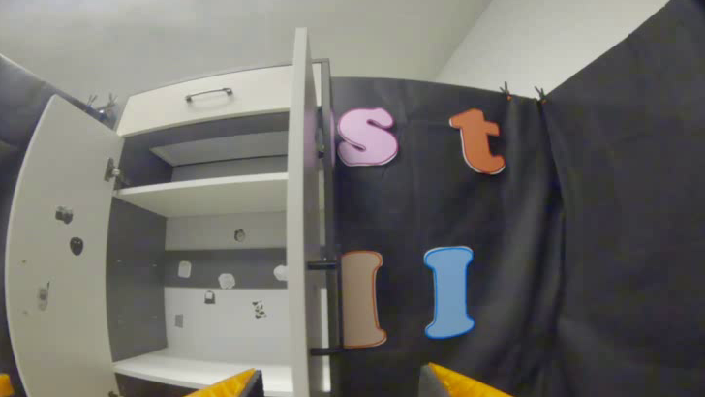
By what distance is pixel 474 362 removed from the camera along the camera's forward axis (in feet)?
2.560

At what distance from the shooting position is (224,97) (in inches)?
24.47

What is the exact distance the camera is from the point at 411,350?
0.789 metres

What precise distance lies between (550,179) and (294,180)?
100.5cm

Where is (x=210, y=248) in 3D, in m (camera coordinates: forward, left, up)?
(0.785, 0.393, -0.147)

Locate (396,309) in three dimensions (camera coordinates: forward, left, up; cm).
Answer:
(82.0, -12.9, -35.2)

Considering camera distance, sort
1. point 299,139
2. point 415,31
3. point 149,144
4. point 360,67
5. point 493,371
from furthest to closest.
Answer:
1. point 360,67
2. point 415,31
3. point 493,371
4. point 149,144
5. point 299,139

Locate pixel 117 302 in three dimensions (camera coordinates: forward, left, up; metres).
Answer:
(0.507, 0.522, -0.240)

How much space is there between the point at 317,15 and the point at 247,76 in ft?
5.084

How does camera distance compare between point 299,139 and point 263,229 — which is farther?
point 263,229

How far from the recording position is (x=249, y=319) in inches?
28.78

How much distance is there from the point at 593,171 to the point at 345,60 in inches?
78.95

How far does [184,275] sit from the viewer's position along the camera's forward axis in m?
0.758

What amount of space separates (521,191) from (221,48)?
2.161 metres

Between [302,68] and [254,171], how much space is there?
538mm

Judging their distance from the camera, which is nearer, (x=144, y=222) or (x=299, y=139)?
(x=299, y=139)

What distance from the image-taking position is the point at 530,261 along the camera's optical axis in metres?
0.853

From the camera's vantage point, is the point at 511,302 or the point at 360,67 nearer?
the point at 511,302

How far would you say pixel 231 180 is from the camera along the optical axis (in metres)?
0.559

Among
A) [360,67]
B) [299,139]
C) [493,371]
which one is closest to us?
[299,139]

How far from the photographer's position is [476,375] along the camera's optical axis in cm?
76.8

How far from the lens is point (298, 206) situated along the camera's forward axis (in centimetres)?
28.1

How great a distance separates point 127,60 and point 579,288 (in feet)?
9.890
